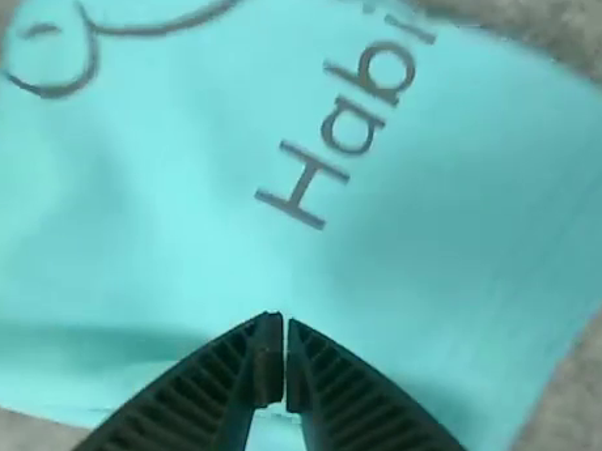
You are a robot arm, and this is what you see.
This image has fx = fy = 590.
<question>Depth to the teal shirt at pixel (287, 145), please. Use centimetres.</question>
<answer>That's 14.9 centimetres.</answer>
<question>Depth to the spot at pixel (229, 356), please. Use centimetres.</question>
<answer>That's 11.7 centimetres.</answer>
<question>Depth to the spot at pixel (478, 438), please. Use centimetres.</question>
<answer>That's 16.6 centimetres.</answer>
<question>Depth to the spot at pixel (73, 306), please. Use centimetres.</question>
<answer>That's 15.7 centimetres.</answer>
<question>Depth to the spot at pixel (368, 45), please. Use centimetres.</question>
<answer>That's 14.5 centimetres.</answer>
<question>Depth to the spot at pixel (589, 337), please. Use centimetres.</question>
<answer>That's 18.2 centimetres.</answer>
